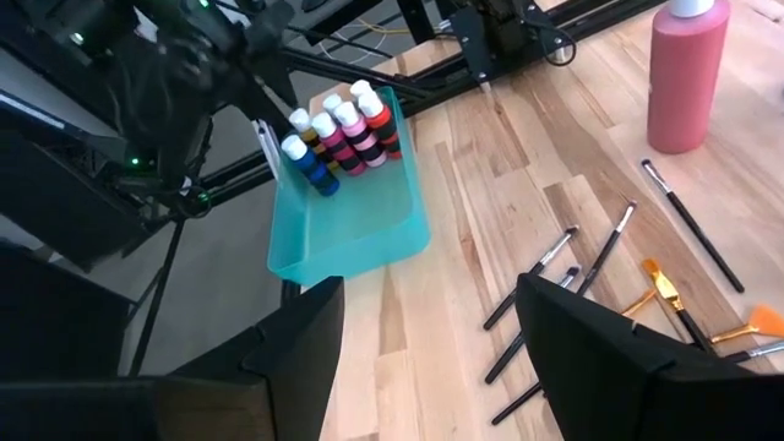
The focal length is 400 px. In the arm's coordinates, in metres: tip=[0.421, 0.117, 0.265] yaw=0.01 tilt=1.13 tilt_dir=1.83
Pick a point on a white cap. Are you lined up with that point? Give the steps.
White cap: at (325, 128)
Spot straight below the gripper: below the image
Gap right in the image ≈ -0.200 m
Gap up in the image ≈ 0.375 m
Image right, in the arm's axes = (cos(yaw), sin(yaw)) = (cos(0.01), sin(0.01)) = (1.000, 0.010)
Image up, in the arm's axes = (-sin(yaw), cos(yaw)) = (-0.010, 1.000)
Move = gap right × image right + gap up × image up = -0.200 × (1.000, 0.010) + 0.375 × (-0.010, 1.000) = (-0.204, 0.373) m
New position = tip + move = (0.421, 0.117) + (-0.204, 0.373) = (0.217, 0.490) m
Distance to move = √((-0.204)² + 0.373²) = 0.425 m
Lined up (within 0.02 m)? 0.425 ≥ 0.02, so no
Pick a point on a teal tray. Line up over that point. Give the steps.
Teal tray: at (385, 234)
Spot straight below the gripper: below the image
Gap right in the image ≈ -0.134 m
Gap up in the image ≈ 0.208 m
Image right, in the arm's axes = (cos(yaw), sin(yaw)) = (cos(0.01), sin(0.01)) = (1.000, 0.010)
Image up, in the arm's axes = (-sin(yaw), cos(yaw)) = (-0.010, 1.000)
Move = gap right × image right + gap up × image up = -0.134 × (1.000, 0.010) + 0.208 × (-0.010, 1.000) = (-0.136, 0.207) m
New position = tip + move = (0.421, 0.117) + (-0.136, 0.207) = (0.285, 0.324) m
Distance to move = √((-0.136)² + 0.207²) = 0.248 m
Already lined up (within 0.02 m)? 0.248 ≥ 0.02, so no
